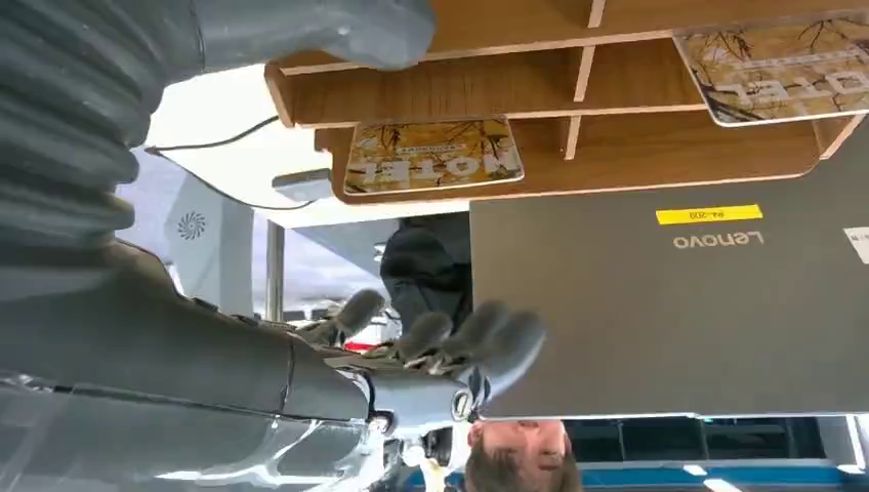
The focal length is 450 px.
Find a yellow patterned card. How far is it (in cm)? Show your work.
Position in the image: (445, 154)
Edge pixels: (349, 160), (518, 152)
Size in pixels = √((518 − 349)² + (160 − 152)²) = 169 px
Actual size ≈ 5.3 cm
Depth = focal length × actual size ÷ size in pixels = 450 × 5.3 ÷ 169 = 14.1 cm
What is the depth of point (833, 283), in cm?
28.1
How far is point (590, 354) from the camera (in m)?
0.281
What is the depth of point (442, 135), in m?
0.148
